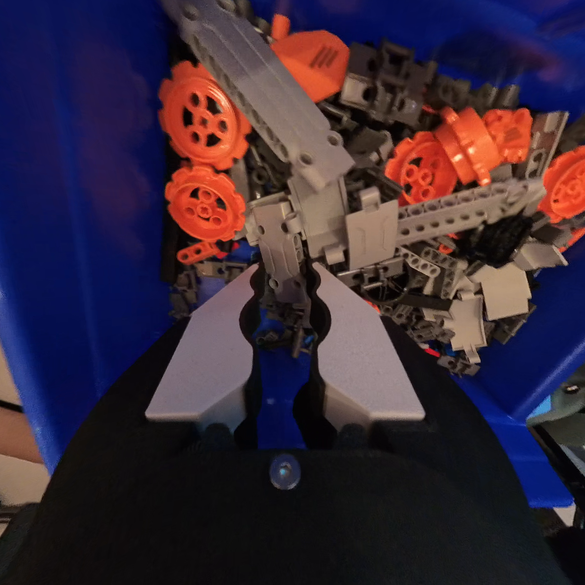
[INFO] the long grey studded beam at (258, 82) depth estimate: 9.7 cm
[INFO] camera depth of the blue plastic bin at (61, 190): 7.1 cm
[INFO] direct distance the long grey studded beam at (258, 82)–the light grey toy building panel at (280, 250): 7.0 cm
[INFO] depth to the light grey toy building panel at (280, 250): 13.8 cm
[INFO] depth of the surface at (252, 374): 7.2 cm
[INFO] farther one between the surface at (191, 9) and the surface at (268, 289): the surface at (268, 289)
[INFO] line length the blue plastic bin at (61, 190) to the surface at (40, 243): 1.6 cm
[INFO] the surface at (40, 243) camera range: 6.8 cm
